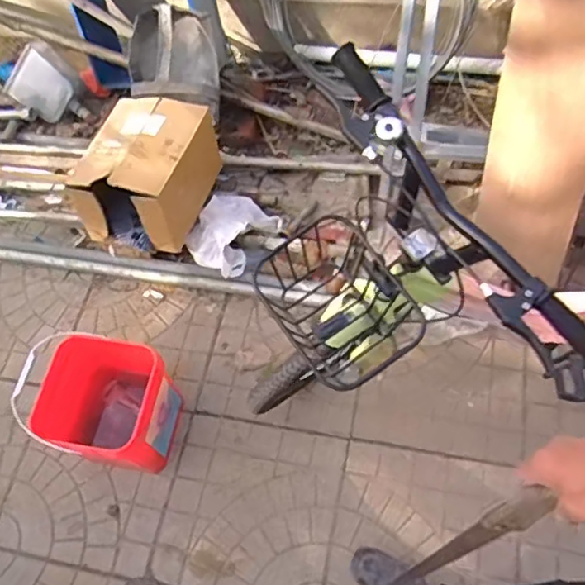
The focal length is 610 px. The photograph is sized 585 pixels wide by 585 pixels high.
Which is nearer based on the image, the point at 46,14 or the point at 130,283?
the point at 130,283

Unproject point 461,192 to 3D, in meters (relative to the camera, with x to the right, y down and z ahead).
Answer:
(0.475, -0.282, 1.730)

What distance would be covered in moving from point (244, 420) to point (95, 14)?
128.4 centimetres

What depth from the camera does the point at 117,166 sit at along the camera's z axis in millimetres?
1485

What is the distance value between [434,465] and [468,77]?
1181mm

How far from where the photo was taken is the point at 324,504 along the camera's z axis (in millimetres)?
1386

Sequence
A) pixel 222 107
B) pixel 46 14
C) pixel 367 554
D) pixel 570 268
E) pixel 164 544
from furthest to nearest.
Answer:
pixel 46 14
pixel 222 107
pixel 570 268
pixel 164 544
pixel 367 554

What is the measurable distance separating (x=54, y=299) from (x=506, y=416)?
1.214 meters

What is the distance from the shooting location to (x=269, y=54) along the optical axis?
2.077 meters

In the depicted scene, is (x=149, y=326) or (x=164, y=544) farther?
(x=149, y=326)

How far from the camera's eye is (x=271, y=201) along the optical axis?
1753 millimetres

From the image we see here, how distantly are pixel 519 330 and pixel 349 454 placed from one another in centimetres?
80.0

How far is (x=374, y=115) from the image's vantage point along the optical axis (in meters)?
0.782

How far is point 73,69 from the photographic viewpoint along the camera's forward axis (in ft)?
6.487

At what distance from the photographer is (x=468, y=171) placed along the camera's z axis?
65.58 inches

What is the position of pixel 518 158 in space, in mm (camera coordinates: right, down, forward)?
(493, -293, 1343)

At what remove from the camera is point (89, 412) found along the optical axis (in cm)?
137.8

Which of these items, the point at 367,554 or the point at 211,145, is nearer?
the point at 367,554

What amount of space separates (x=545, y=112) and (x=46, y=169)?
139.9 centimetres

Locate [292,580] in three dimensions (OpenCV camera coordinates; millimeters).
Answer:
(-1, 618, 1320)

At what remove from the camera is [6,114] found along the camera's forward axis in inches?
76.97

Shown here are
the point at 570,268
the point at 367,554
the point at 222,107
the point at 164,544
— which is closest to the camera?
the point at 367,554

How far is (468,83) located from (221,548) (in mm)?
1497
